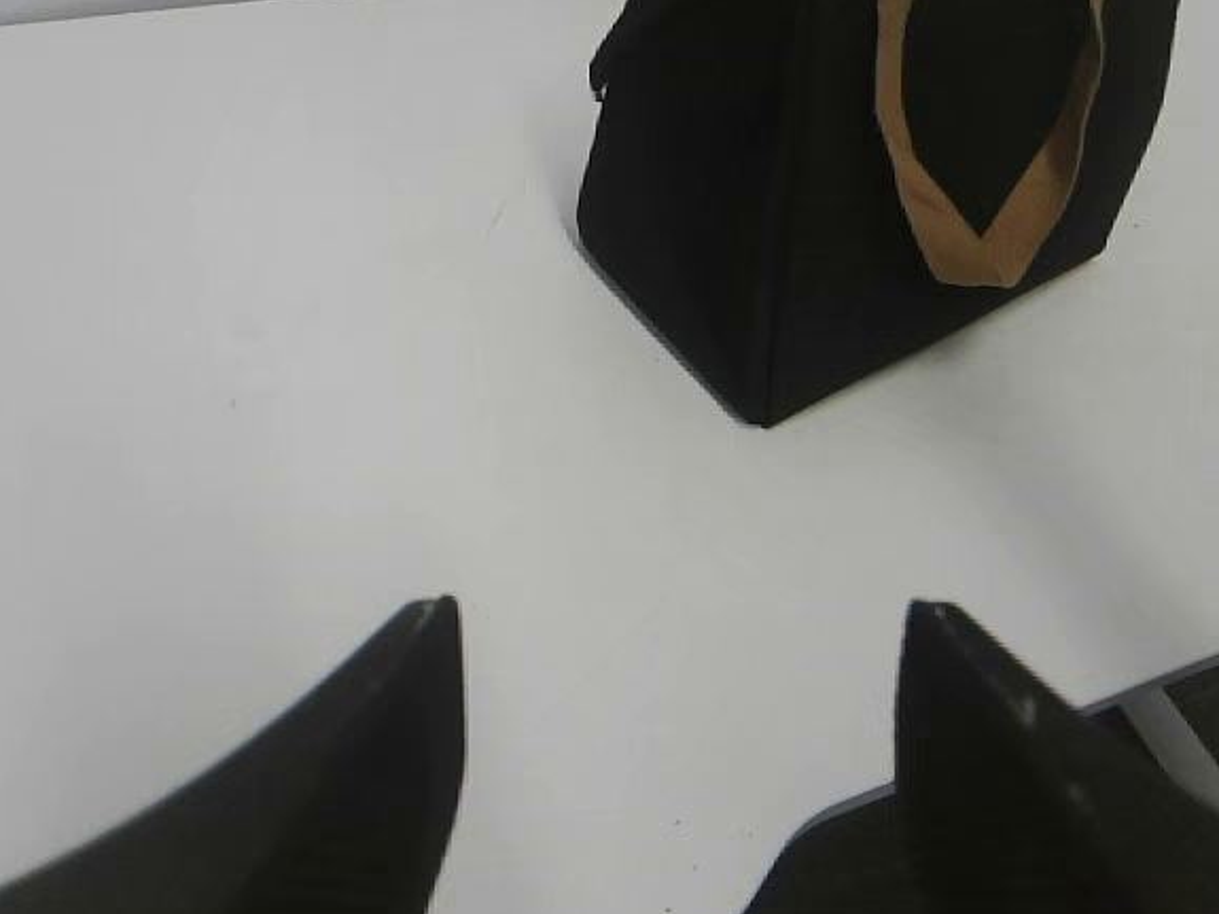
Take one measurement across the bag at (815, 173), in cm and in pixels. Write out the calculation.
Physical size ≈ 28.6 cm
Edges: (586, 173), (1133, 173)
Size in pixels = 1133 − 586 = 547 px
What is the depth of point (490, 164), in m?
0.612
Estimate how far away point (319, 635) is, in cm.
39.5
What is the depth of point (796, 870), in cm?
36.0
